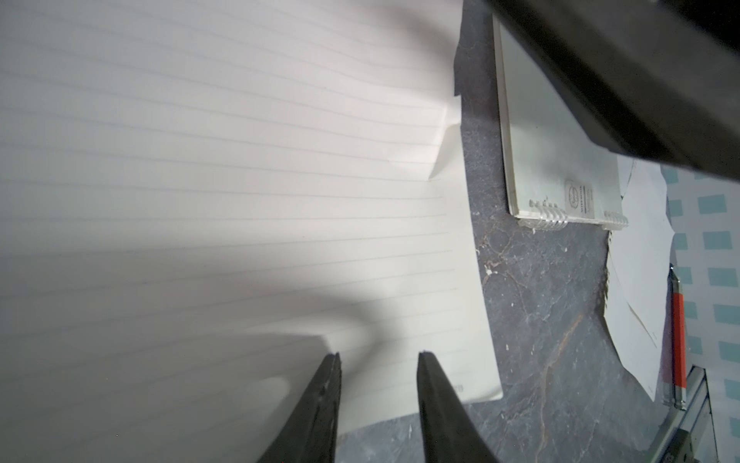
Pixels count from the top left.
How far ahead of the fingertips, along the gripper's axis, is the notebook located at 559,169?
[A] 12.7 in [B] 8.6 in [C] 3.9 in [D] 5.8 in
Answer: [D] 5.8 in
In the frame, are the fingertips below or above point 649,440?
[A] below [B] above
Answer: [B] above
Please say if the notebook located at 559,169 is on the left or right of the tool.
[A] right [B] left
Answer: [A] right
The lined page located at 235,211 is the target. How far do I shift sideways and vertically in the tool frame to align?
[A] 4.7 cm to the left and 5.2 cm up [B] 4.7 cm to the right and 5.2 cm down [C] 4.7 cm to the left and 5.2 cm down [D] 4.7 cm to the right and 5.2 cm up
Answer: [A] 4.7 cm to the left and 5.2 cm up
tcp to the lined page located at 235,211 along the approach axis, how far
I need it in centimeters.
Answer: 1.8 cm.
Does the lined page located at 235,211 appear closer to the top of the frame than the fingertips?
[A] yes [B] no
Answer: [A] yes
